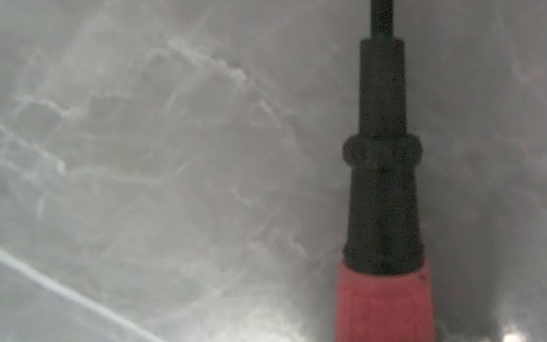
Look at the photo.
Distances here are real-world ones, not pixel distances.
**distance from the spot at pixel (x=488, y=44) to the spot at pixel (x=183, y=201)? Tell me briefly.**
Somewhere around 7.8 cm.

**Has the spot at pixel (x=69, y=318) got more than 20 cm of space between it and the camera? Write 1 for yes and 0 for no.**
0

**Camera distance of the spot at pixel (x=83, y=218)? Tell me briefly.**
Somewhere near 11.0 cm.

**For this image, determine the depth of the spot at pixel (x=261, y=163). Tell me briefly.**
Approximately 9.4 cm.

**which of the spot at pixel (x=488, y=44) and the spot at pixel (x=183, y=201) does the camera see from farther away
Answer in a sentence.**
I'd go with the spot at pixel (x=183, y=201).

